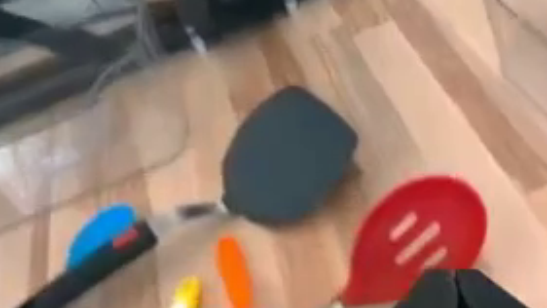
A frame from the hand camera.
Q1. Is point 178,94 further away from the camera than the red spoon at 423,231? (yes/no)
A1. yes

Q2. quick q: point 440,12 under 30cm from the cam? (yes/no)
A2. no

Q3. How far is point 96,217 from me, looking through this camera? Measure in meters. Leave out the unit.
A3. 0.545

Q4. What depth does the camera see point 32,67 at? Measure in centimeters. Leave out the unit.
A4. 70.0

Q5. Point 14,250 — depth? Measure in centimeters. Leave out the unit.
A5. 57.7

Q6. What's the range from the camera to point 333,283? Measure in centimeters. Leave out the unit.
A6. 42.5

